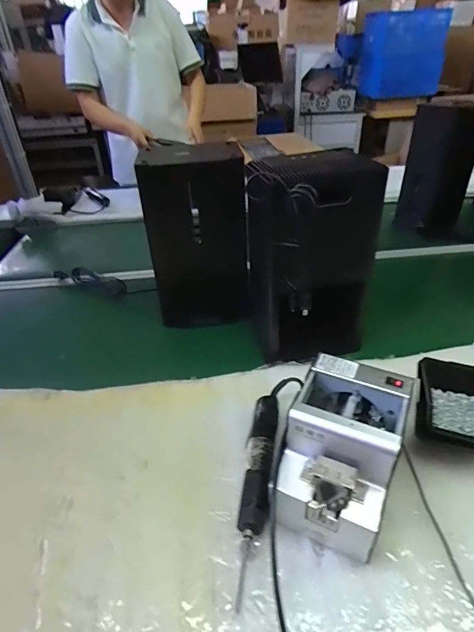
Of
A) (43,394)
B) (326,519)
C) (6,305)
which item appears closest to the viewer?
(326,519)

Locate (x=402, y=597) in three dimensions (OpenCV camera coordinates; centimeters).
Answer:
(18.0, 30.7, 42.6)

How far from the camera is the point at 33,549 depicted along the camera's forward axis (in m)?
0.482

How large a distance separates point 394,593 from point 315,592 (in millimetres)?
87

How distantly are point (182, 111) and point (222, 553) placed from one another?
167.5 cm

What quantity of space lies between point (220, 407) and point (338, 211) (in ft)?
1.194

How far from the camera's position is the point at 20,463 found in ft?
1.926

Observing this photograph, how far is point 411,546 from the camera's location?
0.462 m

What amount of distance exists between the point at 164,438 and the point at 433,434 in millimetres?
381

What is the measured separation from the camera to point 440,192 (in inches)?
46.63

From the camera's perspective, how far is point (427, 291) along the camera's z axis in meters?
1.488

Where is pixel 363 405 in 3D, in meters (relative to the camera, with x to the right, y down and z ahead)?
(0.167, 0.117, 0.515)

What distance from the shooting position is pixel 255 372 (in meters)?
0.699

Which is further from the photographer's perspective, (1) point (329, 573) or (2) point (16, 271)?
(2) point (16, 271)

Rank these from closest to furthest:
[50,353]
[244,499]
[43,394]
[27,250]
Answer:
[244,499] < [43,394] < [50,353] < [27,250]

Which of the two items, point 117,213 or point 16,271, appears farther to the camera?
point 117,213

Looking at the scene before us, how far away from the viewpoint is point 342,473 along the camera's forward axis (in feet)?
1.434

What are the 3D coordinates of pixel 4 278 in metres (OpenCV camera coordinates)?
(-0.673, -0.107, 1.129)

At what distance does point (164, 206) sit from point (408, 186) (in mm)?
844

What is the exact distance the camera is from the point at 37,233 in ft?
4.822

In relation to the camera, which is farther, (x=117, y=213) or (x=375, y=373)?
(x=117, y=213)

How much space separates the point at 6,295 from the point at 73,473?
2.296ft

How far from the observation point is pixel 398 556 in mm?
456
